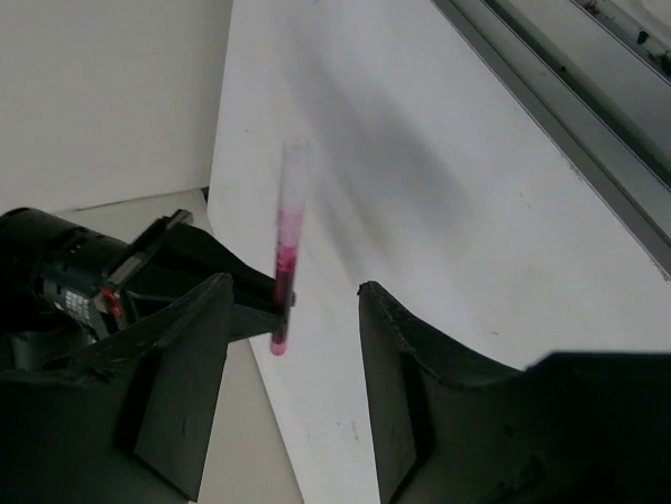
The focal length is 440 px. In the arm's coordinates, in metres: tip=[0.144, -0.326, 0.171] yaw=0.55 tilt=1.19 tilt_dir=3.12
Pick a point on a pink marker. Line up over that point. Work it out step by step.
Pink marker: at (295, 177)
Going straight down, the gripper lands at: (596, 225)
Error right in the picture ≈ -0.024 m
Error up in the picture ≈ 0.031 m
Picture right, in the arm's axes = (cos(yaw), sin(yaw)) = (cos(0.55), sin(0.55)) = (0.853, 0.523)
Picture up, in the arm's axes = (-sin(yaw), cos(yaw)) = (-0.523, 0.853)
Move = error right × picture right + error up × picture up = -0.024 × (0.853, 0.523) + 0.031 × (-0.523, 0.853) = (-0.037, 0.014) m
Goal = tip + move = (0.144, -0.326) + (-0.037, 0.014) = (0.107, -0.312) m
Length of the move = √((-0.037)² + 0.014²) = 0.040 m
Lined up already (within 0.02 m)? 0.040 ≥ 0.02, so no
